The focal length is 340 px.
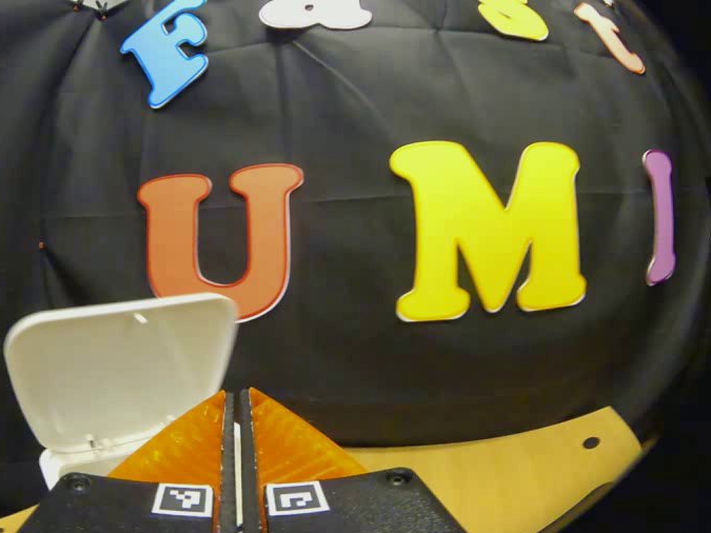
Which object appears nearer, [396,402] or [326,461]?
[326,461]

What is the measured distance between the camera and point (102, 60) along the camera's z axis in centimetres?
49.5

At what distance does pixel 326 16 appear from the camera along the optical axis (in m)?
0.501

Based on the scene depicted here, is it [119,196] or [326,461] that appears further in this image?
[119,196]

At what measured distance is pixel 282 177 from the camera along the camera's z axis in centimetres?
49.6

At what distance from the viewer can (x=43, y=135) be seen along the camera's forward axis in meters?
0.456

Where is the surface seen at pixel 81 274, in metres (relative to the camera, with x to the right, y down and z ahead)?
(-0.527, 0.024, 0.499)

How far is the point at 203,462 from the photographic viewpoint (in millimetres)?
78

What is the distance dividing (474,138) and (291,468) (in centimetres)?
53.4

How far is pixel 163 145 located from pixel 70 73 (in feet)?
1.441

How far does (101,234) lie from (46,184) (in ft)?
0.750

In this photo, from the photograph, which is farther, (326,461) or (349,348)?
(349,348)

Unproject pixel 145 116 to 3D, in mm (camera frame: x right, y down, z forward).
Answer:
(-394, -350, 513)

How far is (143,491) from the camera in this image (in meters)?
0.052

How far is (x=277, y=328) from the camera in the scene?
1.656 feet

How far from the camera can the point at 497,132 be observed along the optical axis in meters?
0.477
